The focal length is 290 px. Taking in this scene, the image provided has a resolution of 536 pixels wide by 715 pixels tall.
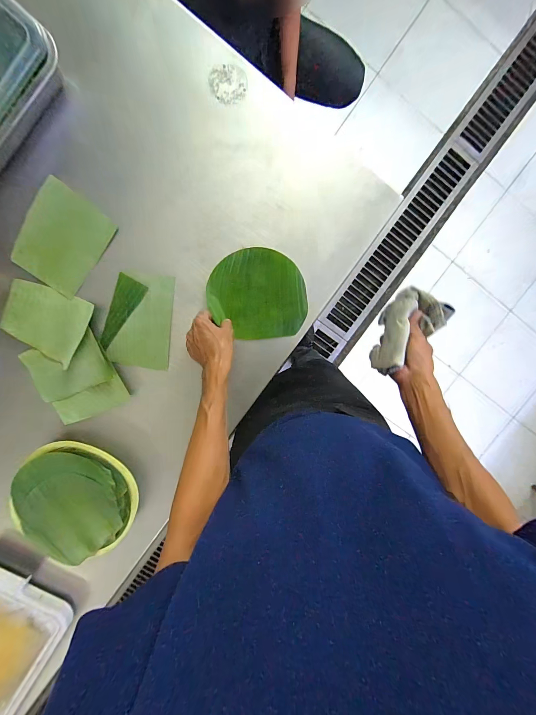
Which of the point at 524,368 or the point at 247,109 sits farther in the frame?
the point at 524,368

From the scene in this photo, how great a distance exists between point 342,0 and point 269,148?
1602mm

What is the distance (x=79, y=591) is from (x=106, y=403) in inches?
17.78

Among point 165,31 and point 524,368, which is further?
point 524,368

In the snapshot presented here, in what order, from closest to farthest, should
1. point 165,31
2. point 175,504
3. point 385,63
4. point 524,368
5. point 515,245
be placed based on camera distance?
point 175,504 < point 165,31 < point 385,63 < point 515,245 < point 524,368

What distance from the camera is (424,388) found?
0.459 meters

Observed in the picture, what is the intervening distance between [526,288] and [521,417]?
781 mm

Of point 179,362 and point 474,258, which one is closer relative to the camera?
point 179,362

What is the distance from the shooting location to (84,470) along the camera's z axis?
22.68 inches

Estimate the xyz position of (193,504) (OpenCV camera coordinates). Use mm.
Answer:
(-95, 186, 370)

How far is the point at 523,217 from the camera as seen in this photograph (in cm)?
146.9

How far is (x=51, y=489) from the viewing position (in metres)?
0.593

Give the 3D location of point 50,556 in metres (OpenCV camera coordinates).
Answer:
(-0.482, 0.442, 0.648)

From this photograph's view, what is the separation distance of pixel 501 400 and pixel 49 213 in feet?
7.391

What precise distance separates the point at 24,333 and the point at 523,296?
6.866 ft

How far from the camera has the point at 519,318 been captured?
1594mm

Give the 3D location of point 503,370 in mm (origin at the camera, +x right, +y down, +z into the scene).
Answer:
(1368, 77, 1695)

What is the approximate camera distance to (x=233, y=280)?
0.555 metres

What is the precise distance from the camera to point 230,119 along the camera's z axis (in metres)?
0.525

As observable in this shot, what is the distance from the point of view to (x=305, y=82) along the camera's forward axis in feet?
3.597

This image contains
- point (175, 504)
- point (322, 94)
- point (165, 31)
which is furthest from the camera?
point (322, 94)

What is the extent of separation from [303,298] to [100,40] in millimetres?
572

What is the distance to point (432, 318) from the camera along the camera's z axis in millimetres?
505
